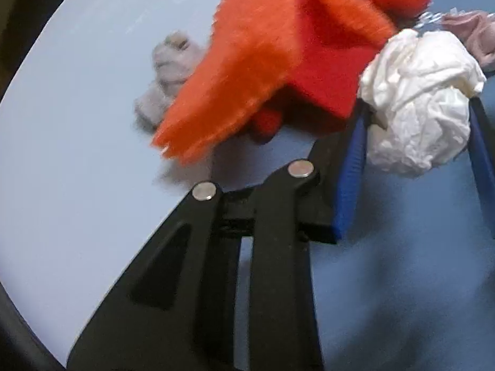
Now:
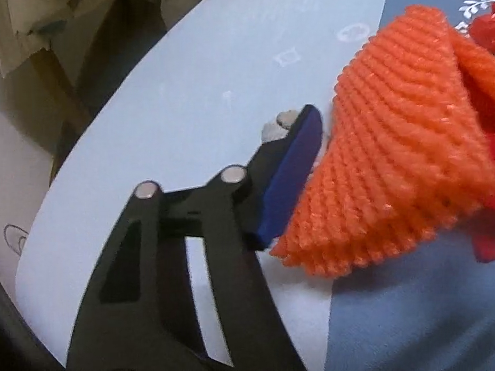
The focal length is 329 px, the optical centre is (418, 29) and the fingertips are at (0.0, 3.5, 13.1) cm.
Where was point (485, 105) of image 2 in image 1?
[331, 26]
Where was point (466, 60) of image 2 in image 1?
out of view
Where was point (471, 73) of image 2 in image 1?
out of view
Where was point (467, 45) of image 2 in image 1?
out of view
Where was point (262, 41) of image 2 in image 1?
out of view
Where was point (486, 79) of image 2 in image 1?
[330, 2]
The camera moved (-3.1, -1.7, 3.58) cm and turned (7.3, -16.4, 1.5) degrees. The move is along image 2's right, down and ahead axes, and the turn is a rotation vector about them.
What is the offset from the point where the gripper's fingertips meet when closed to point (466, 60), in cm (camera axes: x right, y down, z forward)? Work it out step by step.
Same point in image 1: out of view, so can't triangulate
Depth ≈ 17.7 cm
Right of the camera = (x - centre x) · depth / focal length = (466 - 418) · 17.7 / 329 = 2.6 cm
Down from the camera = (y - centre y) · depth / focal length = (60 - 29) · 17.7 / 329 = 1.7 cm
From the fingertips = (right, down, depth) - fingertips = (2.6, 1.7, 17.7) - (0.0, 3.5, 13.1) = (2.6, -1.8, 4.6) cm
Is that point where the fingertips would close? no
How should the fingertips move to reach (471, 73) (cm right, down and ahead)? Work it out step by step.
Same point in image 1: out of view, so can't triangulate
Depth ≈ 17.0 cm
Right of the camera = (x - centre x) · depth / focal length = (471 - 418) · 17.0 / 329 = 2.7 cm
Down from the camera = (y - centre y) · depth / focal length = (73 - 29) · 17.0 / 329 = 2.3 cm
From the fingertips = (right, down, depth) - fingertips = (2.7, 2.3, 17.0) - (0.0, 3.5, 13.1) = (2.7, -1.2, 3.9) cm
Is that point where the fingertips would close? no
